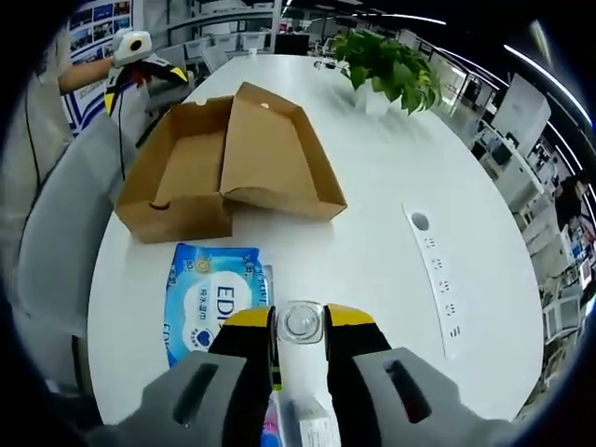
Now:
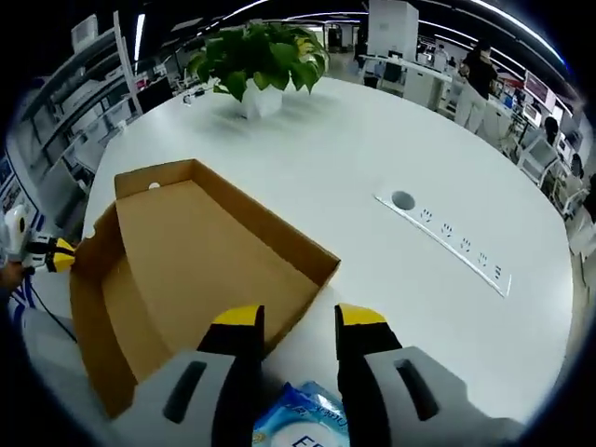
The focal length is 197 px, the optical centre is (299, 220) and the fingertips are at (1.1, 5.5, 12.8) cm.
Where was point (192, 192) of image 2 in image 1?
[287, 126]
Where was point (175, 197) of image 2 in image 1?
[275, 122]
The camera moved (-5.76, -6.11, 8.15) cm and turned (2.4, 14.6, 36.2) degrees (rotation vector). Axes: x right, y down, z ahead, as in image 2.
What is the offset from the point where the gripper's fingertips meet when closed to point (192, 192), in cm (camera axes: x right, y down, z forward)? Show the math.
Same point in image 1: (287, 126)
Lens distortion: too large to triangulate
Depth ≈ 27.0 cm
Right of the camera ≈ -16.5 cm
Down from the camera ≈ -4.3 cm
From the fingertips = (right, down, depth) − fingertips = (-16.5, -4.3, 27.0) − (1.1, 5.5, 12.8) = (-17.6, -9.8, 14.2) cm
Between the fingers? no
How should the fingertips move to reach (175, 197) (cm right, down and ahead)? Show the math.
Same point in image 1: (275, 122)
Lens distortion: too large to triangulate
Depth ≈ 24.6 cm
Right of the camera ≈ -18.1 cm
Down from the camera ≈ -3.3 cm
From the fingertips = (right, down, depth) − fingertips = (-18.1, -3.3, 24.6) − (1.1, 5.5, 12.8) = (-19.2, -8.8, 11.8) cm
Between the fingers? no
